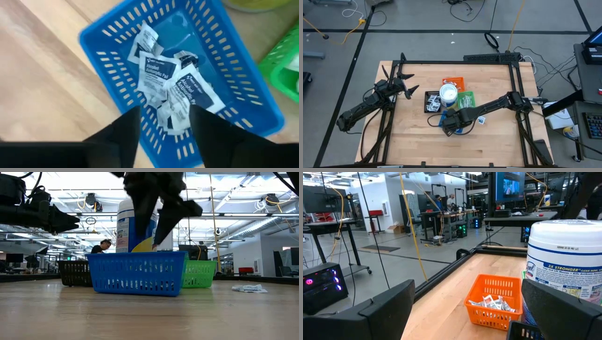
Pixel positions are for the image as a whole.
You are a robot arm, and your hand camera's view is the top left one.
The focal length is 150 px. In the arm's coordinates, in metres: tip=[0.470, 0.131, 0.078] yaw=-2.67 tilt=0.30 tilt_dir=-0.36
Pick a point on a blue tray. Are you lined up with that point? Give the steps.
Blue tray: pixel (107, 34)
Going straight down, the gripper lands at: (170, 96)
Error right in the image ≈ -0.058 m
Error up in the image ≈ 0.060 m
Image right, in the arm's axes = (cos(yaw), sin(yaw)) = (cos(-2.67), sin(-2.67)) = (-0.891, -0.454)
Image up, in the arm's axes = (-sin(yaw), cos(yaw)) = (0.454, -0.891)
Move = error right · image right + error up · image up = -0.058 · (-0.891, -0.454) + 0.060 · (0.454, -0.891) = (0.079, -0.027) m
Target = tip + move = (0.470, 0.131) + (0.079, -0.027) = (0.549, 0.104) m
Length of the move = √(0.079² + (-0.027)²) = 0.083 m
Lined up (within 0.02 m)? 0.083 ≥ 0.02, so no
